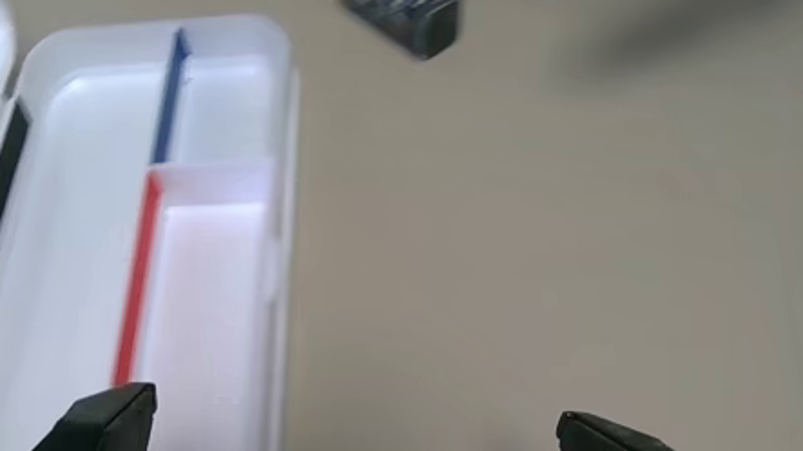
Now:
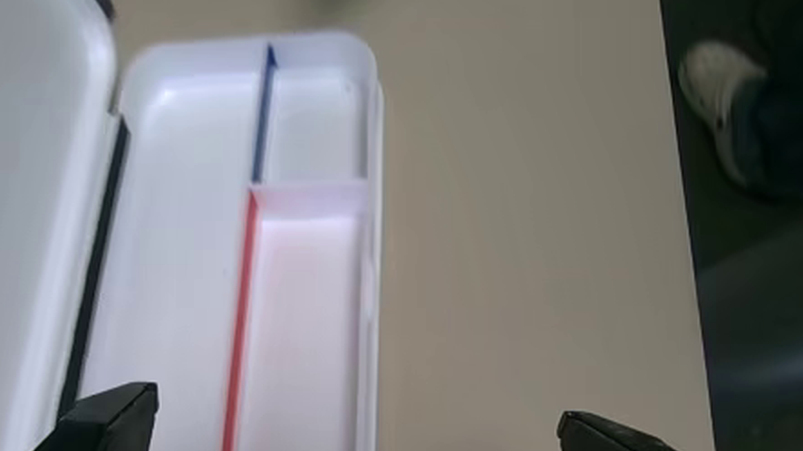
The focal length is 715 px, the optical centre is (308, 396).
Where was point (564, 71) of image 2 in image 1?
out of view
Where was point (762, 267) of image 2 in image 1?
out of view
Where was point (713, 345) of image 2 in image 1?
out of view
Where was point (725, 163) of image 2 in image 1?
out of view
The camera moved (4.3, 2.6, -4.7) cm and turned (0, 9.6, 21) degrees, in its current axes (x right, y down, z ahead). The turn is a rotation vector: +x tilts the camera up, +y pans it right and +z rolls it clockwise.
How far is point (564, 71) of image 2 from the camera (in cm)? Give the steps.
Same point in image 1: out of view, so can't triangulate
Depth ≈ 23.5 cm
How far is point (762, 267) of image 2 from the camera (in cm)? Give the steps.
Same point in image 1: out of view, so can't triangulate
Depth ≈ 37.6 cm
